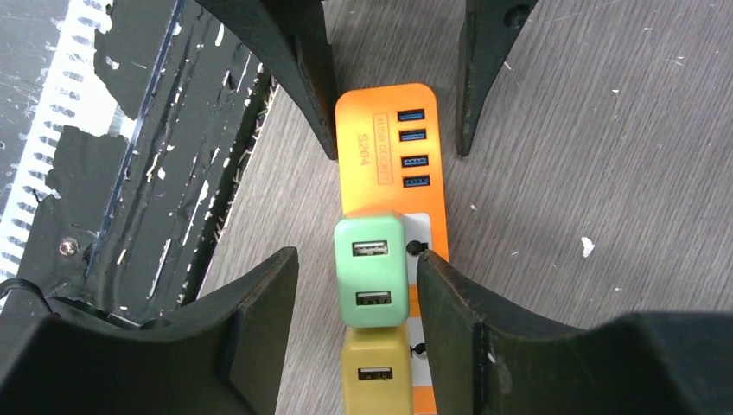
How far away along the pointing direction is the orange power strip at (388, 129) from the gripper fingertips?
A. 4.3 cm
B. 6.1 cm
B
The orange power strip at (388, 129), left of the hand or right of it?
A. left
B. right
B
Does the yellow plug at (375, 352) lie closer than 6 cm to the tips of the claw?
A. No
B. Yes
B
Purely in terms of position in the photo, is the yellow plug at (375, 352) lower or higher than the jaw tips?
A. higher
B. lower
B
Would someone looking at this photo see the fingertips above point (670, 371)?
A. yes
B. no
A
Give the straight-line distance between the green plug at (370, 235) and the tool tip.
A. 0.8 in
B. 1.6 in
A
